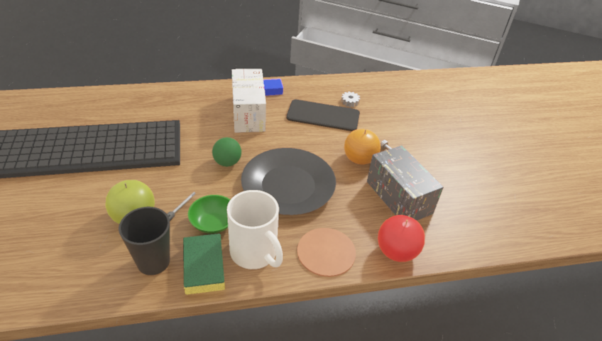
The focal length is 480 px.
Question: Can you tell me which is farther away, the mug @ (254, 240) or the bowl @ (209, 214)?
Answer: the bowl

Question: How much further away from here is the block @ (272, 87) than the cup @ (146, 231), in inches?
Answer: 14.0 inches

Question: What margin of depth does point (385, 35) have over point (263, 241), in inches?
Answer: 46.1 inches

